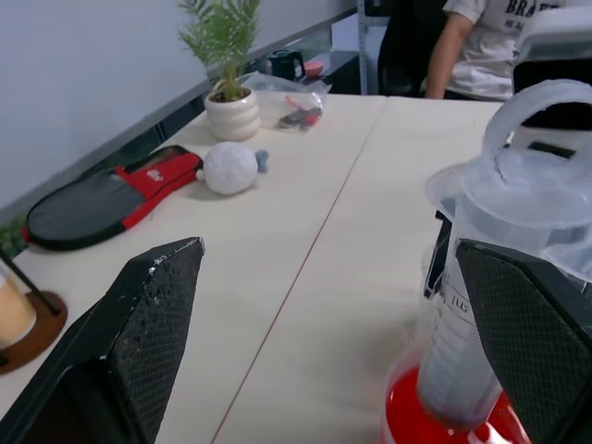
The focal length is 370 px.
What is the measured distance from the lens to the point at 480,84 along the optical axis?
3.263 ft

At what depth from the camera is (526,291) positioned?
71mm

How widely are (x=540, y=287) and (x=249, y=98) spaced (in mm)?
665

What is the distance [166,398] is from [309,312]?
0.313 metres

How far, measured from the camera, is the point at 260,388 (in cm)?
31.9

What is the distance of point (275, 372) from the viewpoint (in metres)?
0.330

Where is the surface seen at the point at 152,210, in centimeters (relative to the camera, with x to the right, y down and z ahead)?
(-21.7, -1.8, 55.6)

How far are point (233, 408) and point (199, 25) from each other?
558 mm

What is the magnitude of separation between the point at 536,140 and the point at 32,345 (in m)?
0.477

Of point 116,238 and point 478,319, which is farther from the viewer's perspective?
point 116,238

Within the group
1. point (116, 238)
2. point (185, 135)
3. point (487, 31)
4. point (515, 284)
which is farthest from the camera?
point (487, 31)

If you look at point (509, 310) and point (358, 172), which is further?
point (358, 172)

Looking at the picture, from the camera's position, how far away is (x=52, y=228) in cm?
53.3

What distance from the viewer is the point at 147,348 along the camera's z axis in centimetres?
6.7

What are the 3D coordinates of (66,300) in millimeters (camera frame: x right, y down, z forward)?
(-276, 94, 436)

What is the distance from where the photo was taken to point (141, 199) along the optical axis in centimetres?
56.3

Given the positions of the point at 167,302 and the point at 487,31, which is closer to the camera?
the point at 167,302

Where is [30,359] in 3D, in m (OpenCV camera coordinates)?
(-0.274, 0.143, 0.374)

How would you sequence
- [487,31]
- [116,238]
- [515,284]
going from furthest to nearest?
[487,31] > [116,238] > [515,284]

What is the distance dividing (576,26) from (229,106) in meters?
0.577

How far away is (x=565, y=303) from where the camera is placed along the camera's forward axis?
64 millimetres

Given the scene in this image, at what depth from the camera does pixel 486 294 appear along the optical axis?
8.7cm

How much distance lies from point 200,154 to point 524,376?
0.666 metres
